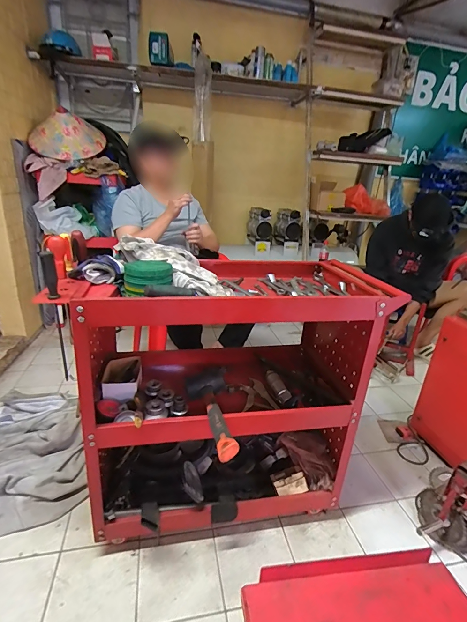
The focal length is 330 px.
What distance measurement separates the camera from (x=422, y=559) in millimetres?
576

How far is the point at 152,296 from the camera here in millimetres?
641

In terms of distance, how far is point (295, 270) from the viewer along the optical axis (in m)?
1.043

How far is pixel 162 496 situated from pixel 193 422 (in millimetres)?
284

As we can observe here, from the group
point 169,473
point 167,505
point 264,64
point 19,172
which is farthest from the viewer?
point 264,64

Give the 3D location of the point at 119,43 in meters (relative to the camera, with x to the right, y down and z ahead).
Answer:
(-0.763, -1.798, 2.224)

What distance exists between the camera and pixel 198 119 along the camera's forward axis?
2058mm

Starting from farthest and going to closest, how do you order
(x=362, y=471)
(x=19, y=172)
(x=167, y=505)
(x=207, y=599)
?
(x=19, y=172), (x=362, y=471), (x=167, y=505), (x=207, y=599)

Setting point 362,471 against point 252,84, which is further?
point 252,84

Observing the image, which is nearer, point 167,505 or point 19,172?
point 167,505

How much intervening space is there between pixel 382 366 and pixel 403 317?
34.9 centimetres

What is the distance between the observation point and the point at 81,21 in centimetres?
196.0

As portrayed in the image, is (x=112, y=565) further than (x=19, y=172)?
No

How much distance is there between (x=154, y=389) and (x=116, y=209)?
0.958 metres

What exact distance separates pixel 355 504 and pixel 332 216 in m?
1.700

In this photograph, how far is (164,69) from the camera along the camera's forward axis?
1.885 metres

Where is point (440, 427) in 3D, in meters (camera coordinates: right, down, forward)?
(0.765, 0.432, 1.228)

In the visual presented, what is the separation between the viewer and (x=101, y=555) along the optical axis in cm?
84.8

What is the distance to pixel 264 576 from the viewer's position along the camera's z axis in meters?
0.536

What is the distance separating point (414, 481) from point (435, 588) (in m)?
0.634

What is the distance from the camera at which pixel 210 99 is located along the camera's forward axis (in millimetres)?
2019

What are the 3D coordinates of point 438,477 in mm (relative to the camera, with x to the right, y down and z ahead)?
(581, 473, 938)

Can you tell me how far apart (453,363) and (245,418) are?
859 mm
